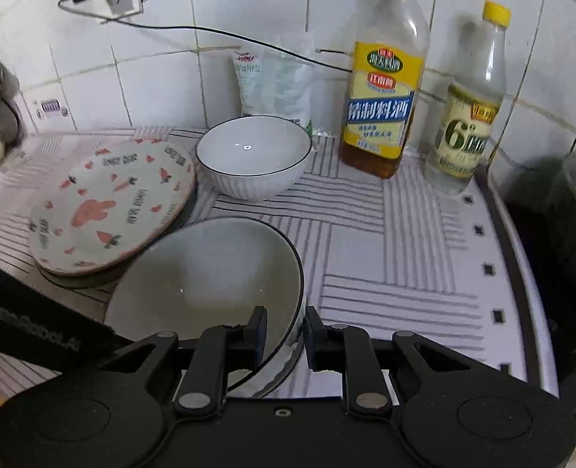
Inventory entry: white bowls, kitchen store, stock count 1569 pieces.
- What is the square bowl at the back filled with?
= The bowl is round and empty.
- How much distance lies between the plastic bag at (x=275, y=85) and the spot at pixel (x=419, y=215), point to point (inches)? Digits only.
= 9.0
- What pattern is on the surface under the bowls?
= Thin stripes.
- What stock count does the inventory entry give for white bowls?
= The entry gives a stock count of 1569 pieces.
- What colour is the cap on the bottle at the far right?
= The cap is yellow.
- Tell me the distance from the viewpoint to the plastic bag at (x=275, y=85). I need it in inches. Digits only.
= 13.0
